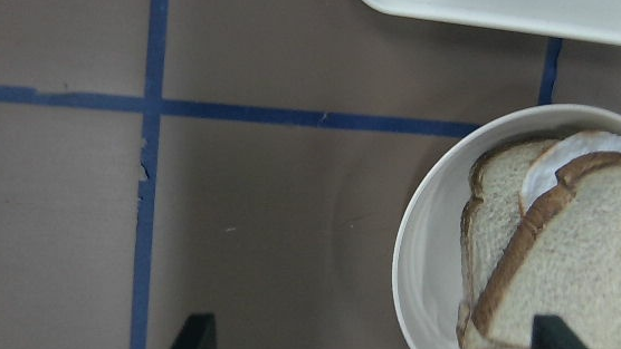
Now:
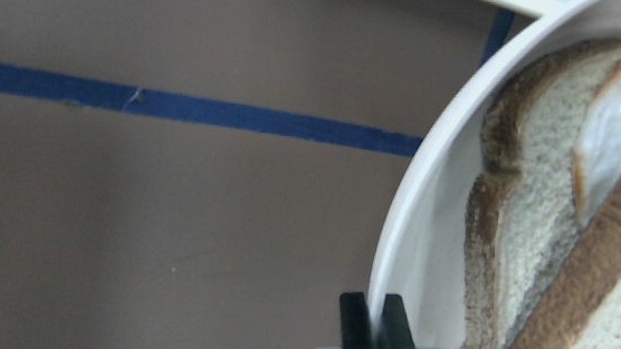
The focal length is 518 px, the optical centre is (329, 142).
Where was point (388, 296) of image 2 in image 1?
on the gripper
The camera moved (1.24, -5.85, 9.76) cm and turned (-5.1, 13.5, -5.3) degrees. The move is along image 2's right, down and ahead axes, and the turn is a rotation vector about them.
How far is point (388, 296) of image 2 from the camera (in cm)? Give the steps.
Same point in image 1: it moves with the camera, so can't triangulate
Depth by eye ≈ 15.2 cm
